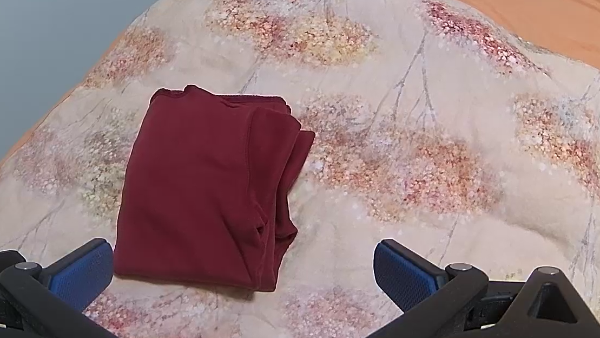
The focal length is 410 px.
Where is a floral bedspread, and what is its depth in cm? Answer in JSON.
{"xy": [465, 142], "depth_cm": 50.3}
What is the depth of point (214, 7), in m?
0.68
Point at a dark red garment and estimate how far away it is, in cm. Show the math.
Pixel: (216, 164)
Edges: (125, 175), (287, 198)
Span in pixels = sqrt((287 - 125)^2 + (198 - 175)^2) = 164 px
True span ≈ 20.2 cm
Distance from the camera = focal length * true span / span in pixels = 410 * 20.2 / 164 = 50.5 cm
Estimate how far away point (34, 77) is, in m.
1.38
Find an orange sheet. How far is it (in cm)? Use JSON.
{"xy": [561, 6], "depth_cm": 76.2}
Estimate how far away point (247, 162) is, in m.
0.49
